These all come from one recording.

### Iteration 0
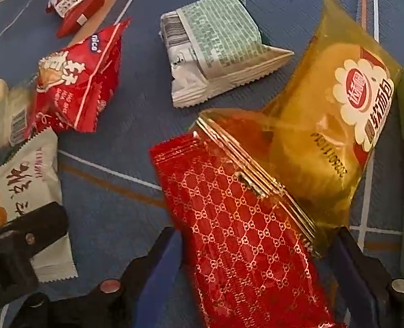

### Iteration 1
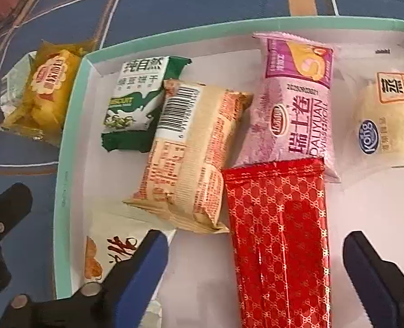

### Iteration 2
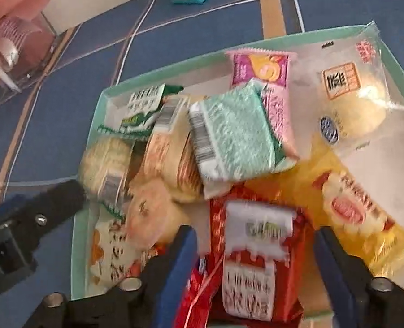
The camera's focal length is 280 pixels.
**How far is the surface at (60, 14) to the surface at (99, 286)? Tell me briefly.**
I'd say 580 millimeters.

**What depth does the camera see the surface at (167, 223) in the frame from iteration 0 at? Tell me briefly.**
131 millimeters from the camera.

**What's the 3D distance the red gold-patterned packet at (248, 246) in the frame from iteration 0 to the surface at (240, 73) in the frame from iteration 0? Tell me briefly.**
The distance is about 88 millimeters.

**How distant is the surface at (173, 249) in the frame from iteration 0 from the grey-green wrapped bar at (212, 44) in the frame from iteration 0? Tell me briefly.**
Straight line: 99 millimeters.

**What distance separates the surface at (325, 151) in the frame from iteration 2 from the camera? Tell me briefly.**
The camera is 156 millimeters from the surface at (325, 151) in the frame from iteration 2.

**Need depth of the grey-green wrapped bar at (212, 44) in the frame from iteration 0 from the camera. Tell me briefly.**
The grey-green wrapped bar at (212, 44) in the frame from iteration 0 sits about 132 millimeters away.

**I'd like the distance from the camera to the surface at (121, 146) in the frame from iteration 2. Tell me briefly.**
Approximately 223 millimeters.

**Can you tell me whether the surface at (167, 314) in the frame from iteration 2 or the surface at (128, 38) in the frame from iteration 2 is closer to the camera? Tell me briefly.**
The surface at (167, 314) in the frame from iteration 2, it seems.

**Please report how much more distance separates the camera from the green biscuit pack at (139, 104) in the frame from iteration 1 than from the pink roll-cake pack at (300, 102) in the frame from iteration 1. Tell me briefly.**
Something like 34 millimeters.

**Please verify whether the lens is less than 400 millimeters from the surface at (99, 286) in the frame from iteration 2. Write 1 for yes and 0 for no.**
1

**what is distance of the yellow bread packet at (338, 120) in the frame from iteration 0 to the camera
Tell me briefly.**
It's 89 millimeters away.

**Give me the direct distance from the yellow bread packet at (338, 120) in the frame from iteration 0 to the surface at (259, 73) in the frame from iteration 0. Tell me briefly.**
It's about 64 millimeters.

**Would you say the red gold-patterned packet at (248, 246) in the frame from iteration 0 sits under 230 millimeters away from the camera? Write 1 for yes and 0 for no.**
1

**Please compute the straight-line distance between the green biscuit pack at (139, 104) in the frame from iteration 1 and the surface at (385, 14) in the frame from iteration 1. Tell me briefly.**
roughly 240 millimeters

